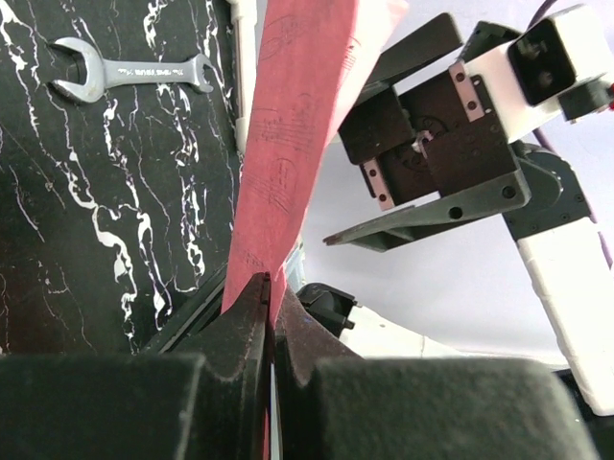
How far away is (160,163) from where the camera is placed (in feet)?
1.292

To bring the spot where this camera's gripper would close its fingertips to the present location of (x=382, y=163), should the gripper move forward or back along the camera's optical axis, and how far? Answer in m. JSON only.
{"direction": "forward", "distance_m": 0.156}

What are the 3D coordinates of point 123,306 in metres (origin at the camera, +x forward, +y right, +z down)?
(0.340, -0.156, 0.065)

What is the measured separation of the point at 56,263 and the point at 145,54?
213mm

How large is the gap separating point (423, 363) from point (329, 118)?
84mm

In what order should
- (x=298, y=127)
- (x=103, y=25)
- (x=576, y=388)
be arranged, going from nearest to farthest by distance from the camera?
1. (x=298, y=127)
2. (x=103, y=25)
3. (x=576, y=388)

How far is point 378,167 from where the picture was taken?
303 millimetres

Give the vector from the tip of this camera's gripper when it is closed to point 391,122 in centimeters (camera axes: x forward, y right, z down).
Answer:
(14.0, 7.1, -9.3)

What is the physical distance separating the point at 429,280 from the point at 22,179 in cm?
62.7

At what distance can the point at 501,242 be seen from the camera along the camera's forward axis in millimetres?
662

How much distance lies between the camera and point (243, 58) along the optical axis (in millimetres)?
538

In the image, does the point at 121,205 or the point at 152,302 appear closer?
the point at 121,205

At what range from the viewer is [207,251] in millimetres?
470

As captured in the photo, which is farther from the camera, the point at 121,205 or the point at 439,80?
the point at 121,205

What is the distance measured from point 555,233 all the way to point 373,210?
35.7cm

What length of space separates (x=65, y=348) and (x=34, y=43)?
21.2 cm

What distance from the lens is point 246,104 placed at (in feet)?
1.758

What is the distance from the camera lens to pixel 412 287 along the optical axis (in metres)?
0.742

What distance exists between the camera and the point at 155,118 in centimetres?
38.7

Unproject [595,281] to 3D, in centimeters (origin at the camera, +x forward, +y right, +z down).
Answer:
(35.6, 23.6, 4.2)

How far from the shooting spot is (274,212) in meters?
0.134

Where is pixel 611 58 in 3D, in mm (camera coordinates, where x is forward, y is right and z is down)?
(240, 167, -94)

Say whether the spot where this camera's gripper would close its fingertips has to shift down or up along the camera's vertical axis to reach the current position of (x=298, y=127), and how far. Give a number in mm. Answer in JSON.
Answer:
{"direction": "up", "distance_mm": 49}

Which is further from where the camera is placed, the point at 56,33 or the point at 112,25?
the point at 112,25

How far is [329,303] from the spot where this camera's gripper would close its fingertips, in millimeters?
319

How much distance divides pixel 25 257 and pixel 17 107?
0.097 m

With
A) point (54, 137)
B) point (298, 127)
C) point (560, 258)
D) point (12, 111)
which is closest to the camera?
point (298, 127)
